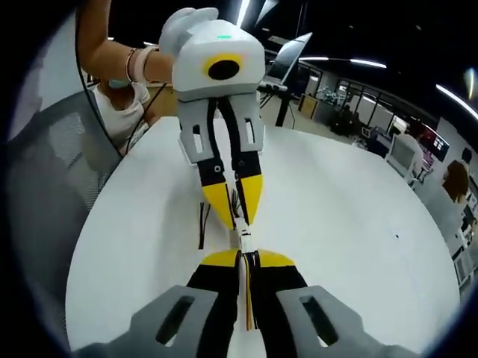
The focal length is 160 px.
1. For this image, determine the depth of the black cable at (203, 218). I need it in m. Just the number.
0.20
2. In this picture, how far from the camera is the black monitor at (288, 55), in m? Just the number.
0.46
